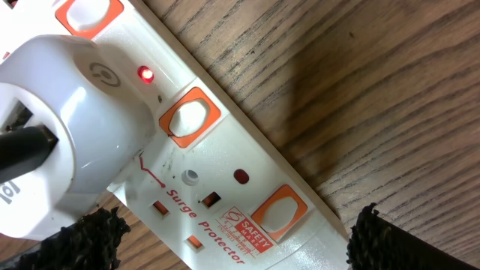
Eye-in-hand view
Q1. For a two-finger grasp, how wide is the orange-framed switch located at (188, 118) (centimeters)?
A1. 1.6 cm.

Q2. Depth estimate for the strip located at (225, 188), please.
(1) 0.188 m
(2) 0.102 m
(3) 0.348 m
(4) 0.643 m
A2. 2

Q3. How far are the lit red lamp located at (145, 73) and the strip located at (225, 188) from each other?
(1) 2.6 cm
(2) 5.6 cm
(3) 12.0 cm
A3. 2

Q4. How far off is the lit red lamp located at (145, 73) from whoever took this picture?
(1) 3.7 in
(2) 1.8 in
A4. 1

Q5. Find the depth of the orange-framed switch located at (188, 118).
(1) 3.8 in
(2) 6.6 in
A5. 1

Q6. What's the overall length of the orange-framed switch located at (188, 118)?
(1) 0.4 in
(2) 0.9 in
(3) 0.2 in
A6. 2

